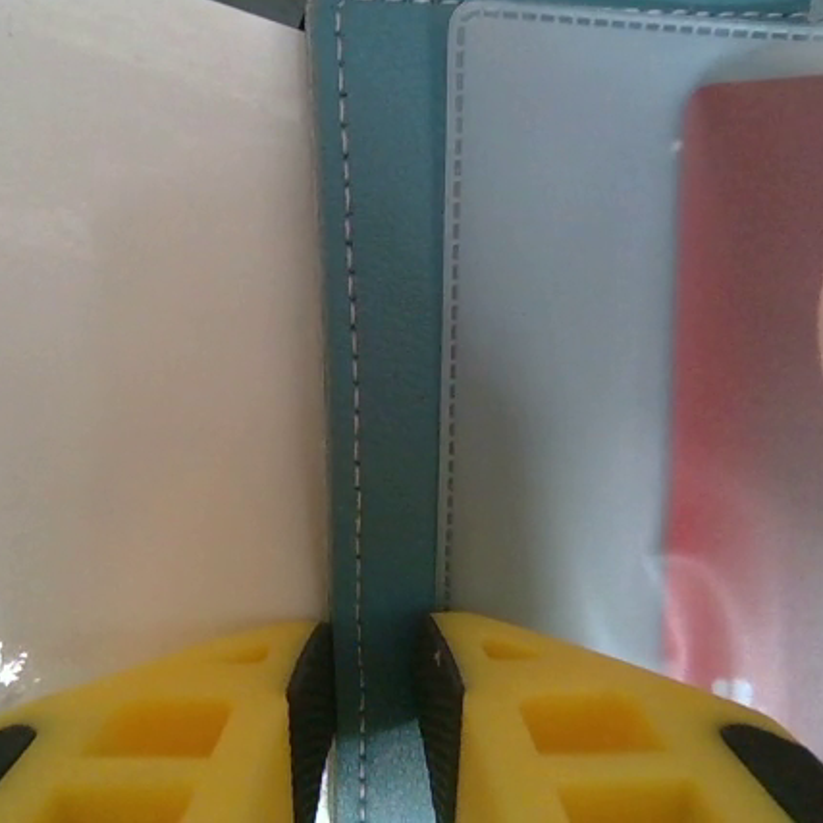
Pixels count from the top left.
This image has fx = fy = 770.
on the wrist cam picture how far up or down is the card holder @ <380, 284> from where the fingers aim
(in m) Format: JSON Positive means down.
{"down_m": -0.042}

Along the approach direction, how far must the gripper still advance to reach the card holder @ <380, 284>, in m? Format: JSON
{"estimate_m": 0.012}

